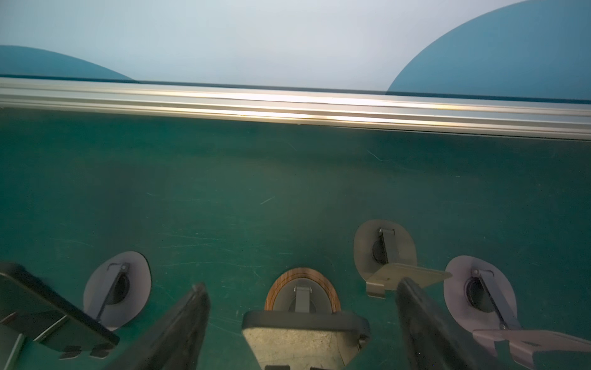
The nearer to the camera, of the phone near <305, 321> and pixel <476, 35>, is the phone near <305, 321>.
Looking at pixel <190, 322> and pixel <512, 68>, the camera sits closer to pixel <190, 322>.
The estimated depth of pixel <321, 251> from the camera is 29.5 cm.
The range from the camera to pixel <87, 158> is 36.4 cm.
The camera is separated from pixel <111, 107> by 31.0 cm.
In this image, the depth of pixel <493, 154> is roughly 33.3 cm.
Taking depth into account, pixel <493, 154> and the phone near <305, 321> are 39.7 cm apart.
